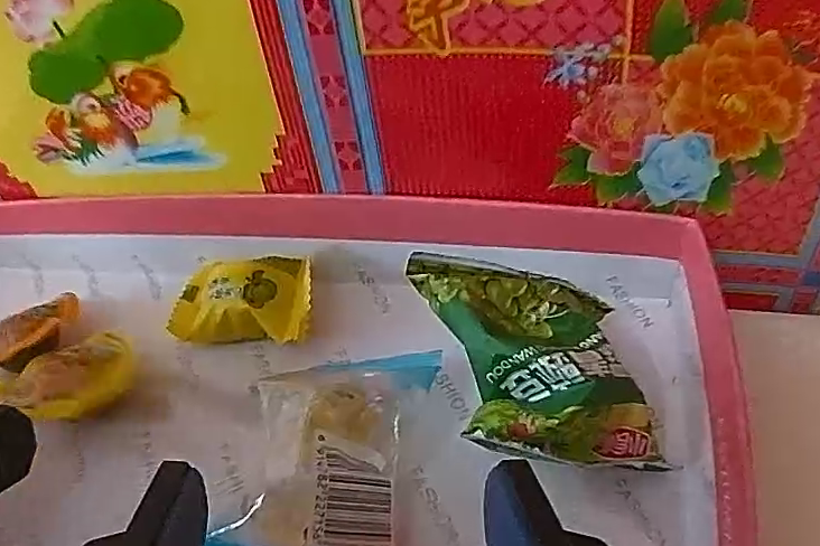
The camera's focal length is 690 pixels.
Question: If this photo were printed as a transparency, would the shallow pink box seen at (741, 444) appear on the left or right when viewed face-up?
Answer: right

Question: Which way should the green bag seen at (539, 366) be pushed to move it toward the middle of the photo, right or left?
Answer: left

